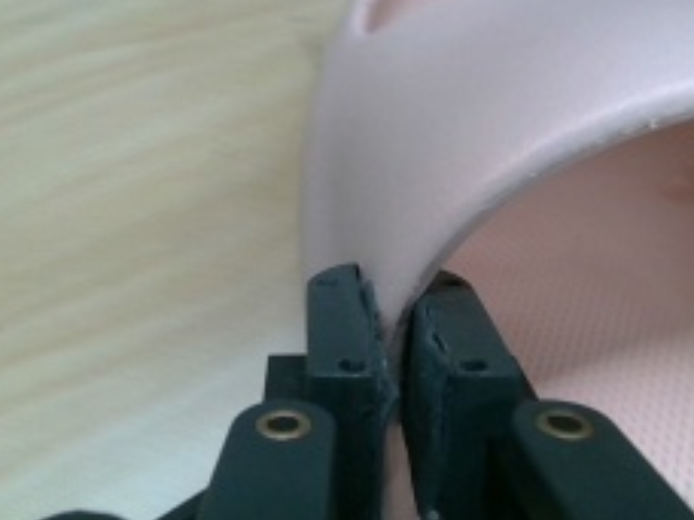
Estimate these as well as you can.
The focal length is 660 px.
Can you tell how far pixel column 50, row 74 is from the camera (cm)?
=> 23.3 cm
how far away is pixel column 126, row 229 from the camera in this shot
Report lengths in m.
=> 0.201 m
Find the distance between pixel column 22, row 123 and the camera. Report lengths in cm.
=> 22.3 cm
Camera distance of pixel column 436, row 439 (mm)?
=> 78 mm
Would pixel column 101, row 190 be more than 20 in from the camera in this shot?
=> no
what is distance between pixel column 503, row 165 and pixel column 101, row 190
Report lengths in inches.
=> 6.1 in
